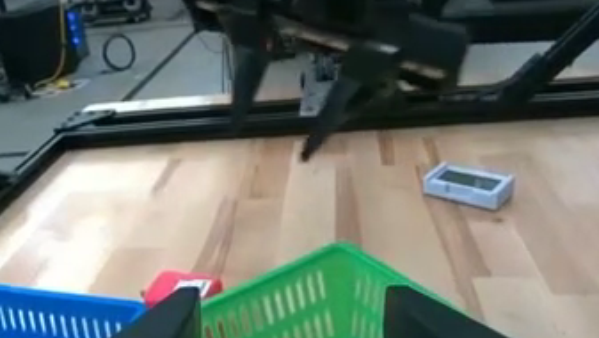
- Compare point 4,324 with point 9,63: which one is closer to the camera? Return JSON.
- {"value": "point 4,324"}
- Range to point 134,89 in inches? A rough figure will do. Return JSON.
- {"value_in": 145}
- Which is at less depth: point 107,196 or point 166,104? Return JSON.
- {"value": "point 107,196"}
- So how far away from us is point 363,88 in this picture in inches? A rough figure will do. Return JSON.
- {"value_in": 14}
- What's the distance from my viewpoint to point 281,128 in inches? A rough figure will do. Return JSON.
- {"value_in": 25}
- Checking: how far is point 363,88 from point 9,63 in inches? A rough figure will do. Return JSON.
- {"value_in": 159}
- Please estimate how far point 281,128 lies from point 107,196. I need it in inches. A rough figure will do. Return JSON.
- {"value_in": 8}
